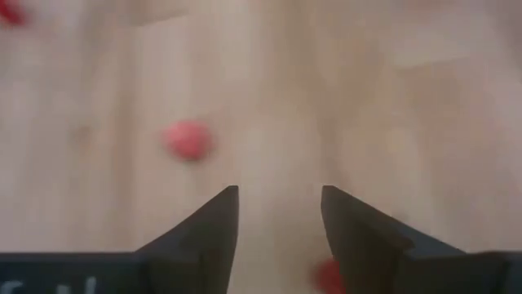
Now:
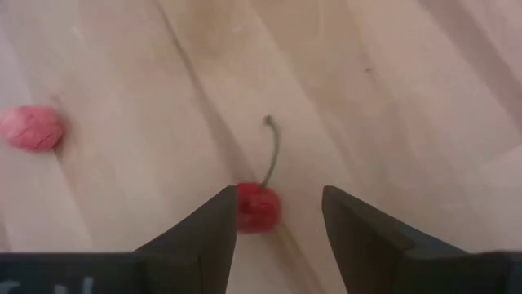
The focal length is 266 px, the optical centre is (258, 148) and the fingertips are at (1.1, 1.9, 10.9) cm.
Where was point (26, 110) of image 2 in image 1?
[185, 124]
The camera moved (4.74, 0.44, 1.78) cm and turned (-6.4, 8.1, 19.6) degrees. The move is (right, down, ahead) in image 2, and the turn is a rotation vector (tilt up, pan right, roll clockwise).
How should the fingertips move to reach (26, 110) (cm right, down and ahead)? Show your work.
Match in image 1: (185, 124)
Lens distortion: small
With the camera's turn undone = (185, 124) rotated by (6.4, -8.1, -19.6) degrees = (133, 127)
Parallax in x = 133 - 26 = 107 px
Pixels from centre = 133 - 258 = -125 px
Depth = (focal length · move right - pixels from centre · move ahead) / parallax = (266 · 4.74 - (-125) · 1.78) / 107 = (1260.84 - (-222.5)) / 107 = 1483.34 / 107 = 13.9 cm
Right of the camera ≈ -12.3 cm
Down from the camera ≈ -2.0 cm
Offset = (right, down, depth) - fingertips = (-12.3, -2.0, 13.9) - (1.1, 1.9, 10.9) = (-13.4, -3.9, 3.0) cm
Between the fingers? no
